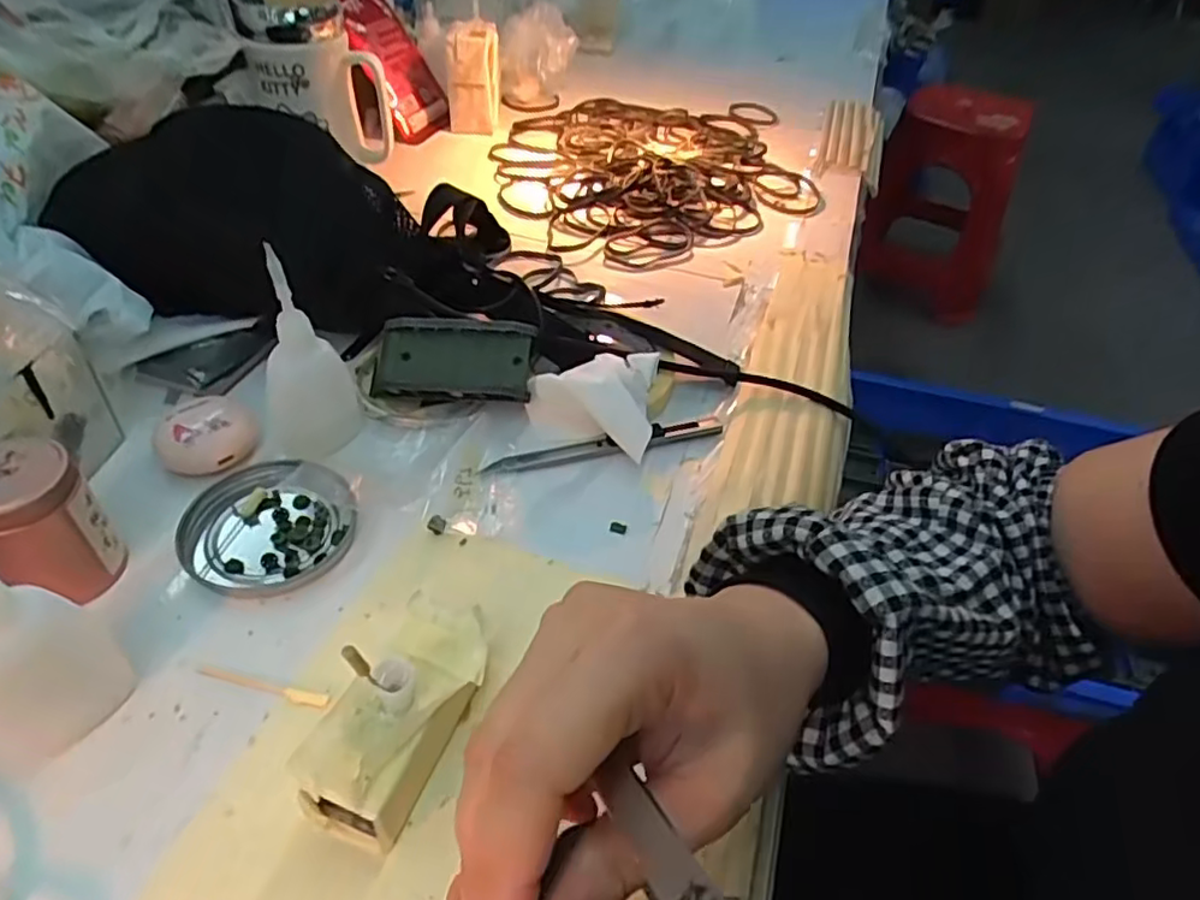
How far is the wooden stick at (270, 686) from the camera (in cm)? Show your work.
Edges: (197, 671), (329, 703)
Physical size across the view ≈ 5.6 cm
Size in pixels = √((329 − 197)² + (703 − 671)²) = 136 px
Focal length ≈ 730 px
Depth = focal length × physical size ÷ size in pixels = 730 × 5.6 ÷ 136 = 30.1 cm
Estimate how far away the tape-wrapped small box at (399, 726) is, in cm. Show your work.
Edges: (469, 608), (344, 838)
Physical size across the view ≈ 9.7 cm
Size in pixels = √((469 − 344)² + (838 − 608)²) = 262 px
Depth = focal length × physical size ÷ size in pixels = 730 × 9.7 ÷ 262 = 27.0 cm
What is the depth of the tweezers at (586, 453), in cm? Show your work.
Edges: (480, 470), (723, 430)
Physical size across the view ≈ 13.7 cm
Size in pixels = √((723 − 480)² + (470 − 430)²) = 246 px
Depth = focal length × physical size ÷ size in pixels = 730 × 13.7 ÷ 246 = 40.7 cm
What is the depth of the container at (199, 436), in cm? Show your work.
Edges: (153, 436), (259, 436)
Physical size across the view ≈ 5.6 cm
Size in pixels = 259 − 153 = 106 px
Depth = focal length × physical size ÷ size in pixels = 730 × 5.6 ÷ 106 = 38.6 cm
